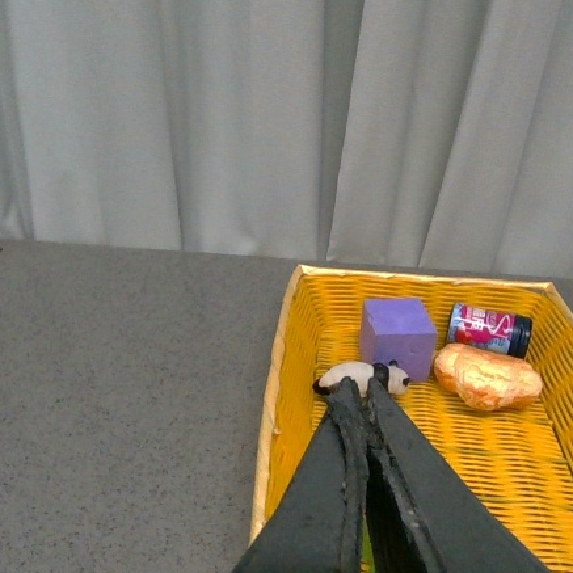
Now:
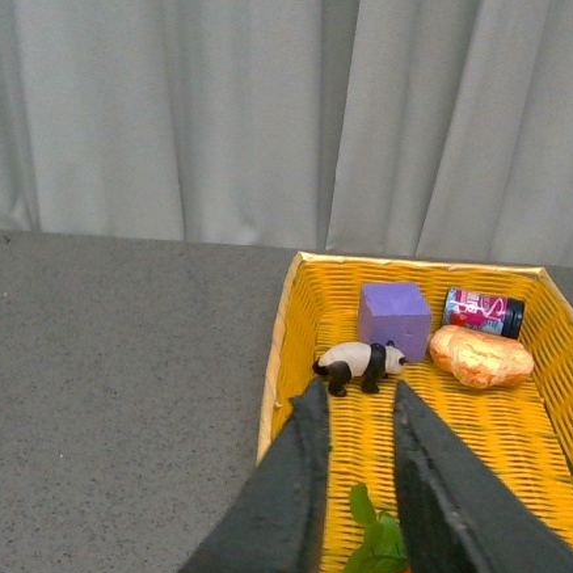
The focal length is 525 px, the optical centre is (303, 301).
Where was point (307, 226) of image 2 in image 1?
[307, 236]
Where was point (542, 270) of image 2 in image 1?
[549, 285]
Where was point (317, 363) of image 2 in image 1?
[318, 383]
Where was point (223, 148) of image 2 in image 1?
[222, 157]
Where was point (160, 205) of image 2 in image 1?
[157, 214]
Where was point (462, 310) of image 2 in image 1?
[467, 327]
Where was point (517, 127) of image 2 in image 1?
[524, 137]
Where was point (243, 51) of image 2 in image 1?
[242, 58]
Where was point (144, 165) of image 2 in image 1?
[141, 173]
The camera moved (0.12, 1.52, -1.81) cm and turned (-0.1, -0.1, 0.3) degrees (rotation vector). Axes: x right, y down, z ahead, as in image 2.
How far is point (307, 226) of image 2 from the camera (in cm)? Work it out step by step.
Match in image 1: (307, 236)
Lens distortion: small
Corrected for the turn = (307, 236) rotated by (0.1, 0.1, -0.3) degrees = (308, 235)
Disparity in y = 235 - 226 = 9 px, too small to triangulate
Depth by eye ≈ 71.2 cm
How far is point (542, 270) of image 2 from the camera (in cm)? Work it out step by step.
Match in image 1: (549, 285)
Lens distortion: small
Corrected for the turn = (549, 285) rotated by (0.1, 0.1, -0.3) degrees = (550, 283)
Disparity in y = 283 - 270 = 13 px
Pixels from centre = 283 - 301 = -18 px
Depth = (focal length * move down - pixels from centre * move ahead) / disparity = (525 * 1.52 - (-18) * (-1.81)) / 13 = (798 - 32.58) / 13 = 765.42 / 13 = 58.9 cm
